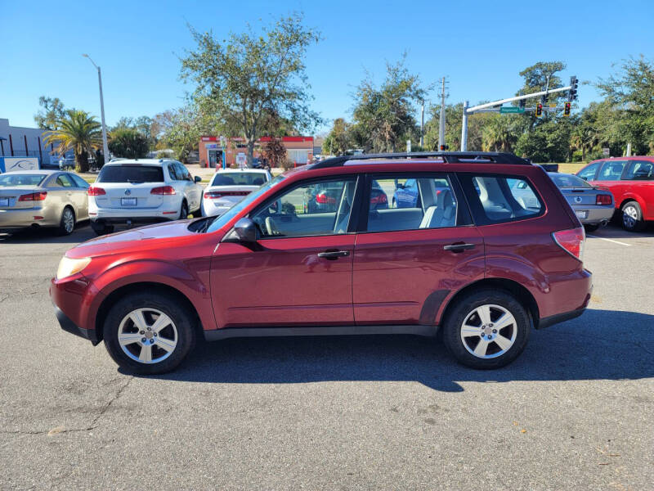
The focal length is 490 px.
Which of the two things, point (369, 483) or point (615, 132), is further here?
point (615, 132)

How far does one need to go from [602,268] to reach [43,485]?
8141mm

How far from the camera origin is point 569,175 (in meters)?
12.2

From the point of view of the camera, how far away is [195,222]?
16.1 ft

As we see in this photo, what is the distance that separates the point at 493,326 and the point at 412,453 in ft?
4.87

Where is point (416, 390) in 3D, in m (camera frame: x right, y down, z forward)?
(0.69, 1.12, 3.75)

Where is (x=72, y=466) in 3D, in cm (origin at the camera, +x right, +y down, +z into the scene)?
(-149, 130, 285)

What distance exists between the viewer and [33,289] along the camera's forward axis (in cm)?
679

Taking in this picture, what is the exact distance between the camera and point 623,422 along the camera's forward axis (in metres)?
3.30

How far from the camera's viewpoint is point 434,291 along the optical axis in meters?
3.95

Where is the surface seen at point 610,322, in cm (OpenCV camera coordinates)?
(310, 84, 532)

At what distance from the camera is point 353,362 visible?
4.29 metres

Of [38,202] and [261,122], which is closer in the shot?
[38,202]

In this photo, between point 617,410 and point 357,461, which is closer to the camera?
point 357,461

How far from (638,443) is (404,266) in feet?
6.28

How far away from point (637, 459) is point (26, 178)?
12646mm

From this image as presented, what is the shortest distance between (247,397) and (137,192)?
793 cm

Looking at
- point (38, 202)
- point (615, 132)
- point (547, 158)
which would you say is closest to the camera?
point (38, 202)

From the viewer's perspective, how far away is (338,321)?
399 cm

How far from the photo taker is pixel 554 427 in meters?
3.24

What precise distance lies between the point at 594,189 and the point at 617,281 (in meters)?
5.10

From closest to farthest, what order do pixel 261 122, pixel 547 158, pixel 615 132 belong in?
pixel 261 122 < pixel 615 132 < pixel 547 158

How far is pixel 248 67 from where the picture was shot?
21.3 m
